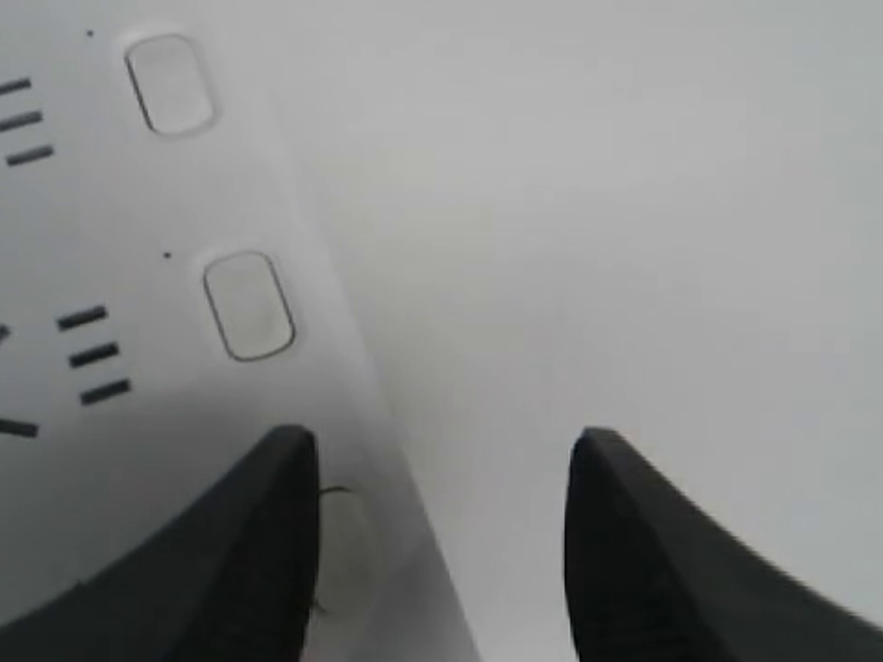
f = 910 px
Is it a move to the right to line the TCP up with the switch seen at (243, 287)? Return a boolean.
false
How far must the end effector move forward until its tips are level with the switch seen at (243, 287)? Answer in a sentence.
The along-axis distance from the fingertips to the switch seen at (243, 287) works out to 4.3 cm.
